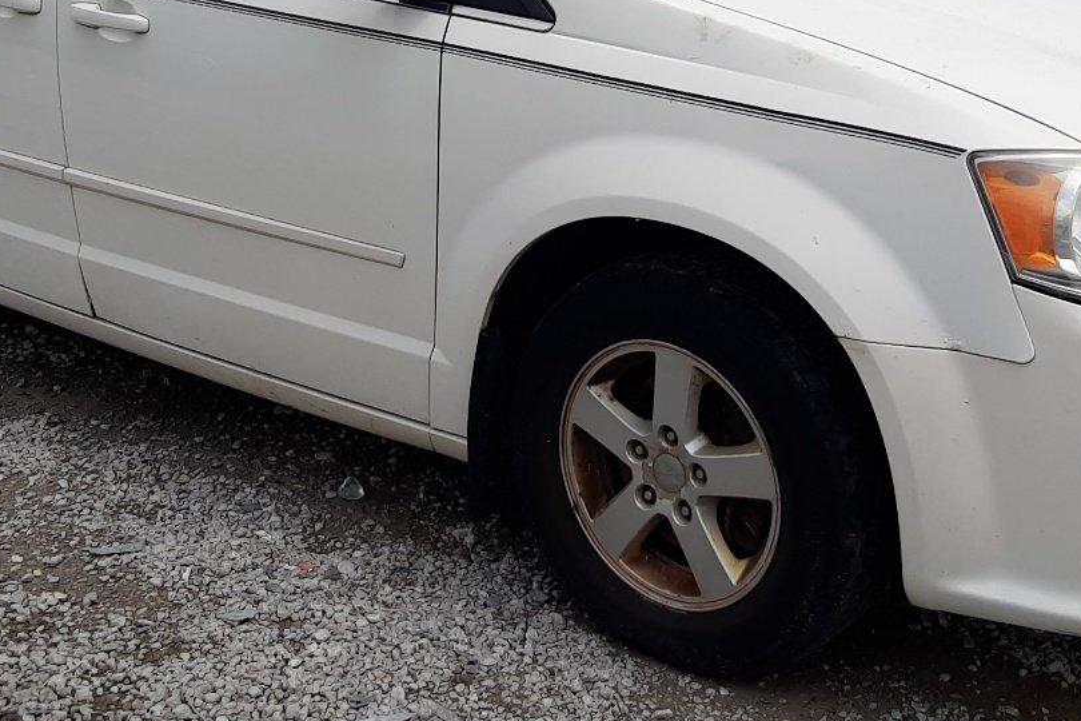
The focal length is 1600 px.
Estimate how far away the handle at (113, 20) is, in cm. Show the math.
Endpoints: (68, 11), (149, 28)
Real size: about 16.3 cm
Size in pixels = sqrt((149 - 68)^2 + (28 - 11)^2) = 83 px
Distance = focal length * real size / size in pixels = 1600 * 16.3 / 83 = 314.2 cm
